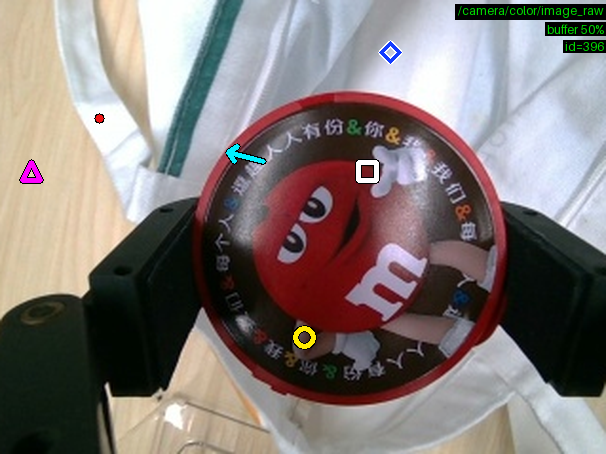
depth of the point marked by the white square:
0.075 m
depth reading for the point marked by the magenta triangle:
0.286 m
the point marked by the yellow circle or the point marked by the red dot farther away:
The point marked by the red dot
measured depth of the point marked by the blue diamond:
0.237 m
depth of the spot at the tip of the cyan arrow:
0.081 m
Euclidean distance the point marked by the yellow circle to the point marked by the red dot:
0.198 m
